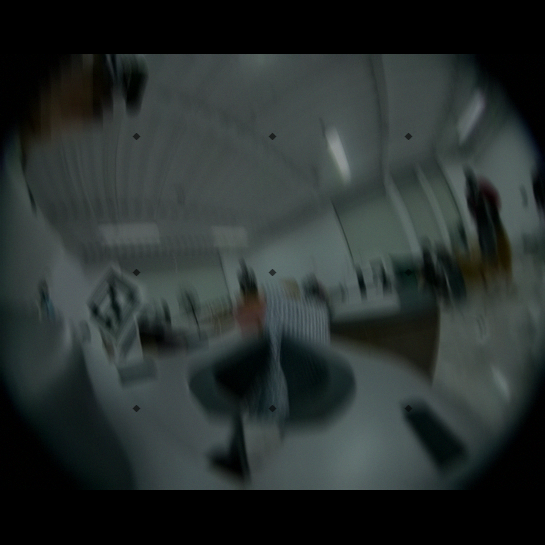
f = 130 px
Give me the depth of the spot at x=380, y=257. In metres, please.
2.59 m

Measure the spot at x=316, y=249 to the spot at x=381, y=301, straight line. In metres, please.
3.13 m

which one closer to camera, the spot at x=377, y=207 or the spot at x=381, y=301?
the spot at x=381, y=301

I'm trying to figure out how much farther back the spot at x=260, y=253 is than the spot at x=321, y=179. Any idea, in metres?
2.50 m

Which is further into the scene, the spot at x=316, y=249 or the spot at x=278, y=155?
the spot at x=316, y=249

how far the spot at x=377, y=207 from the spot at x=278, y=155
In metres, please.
2.71 m

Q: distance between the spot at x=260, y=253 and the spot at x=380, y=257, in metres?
3.86 m

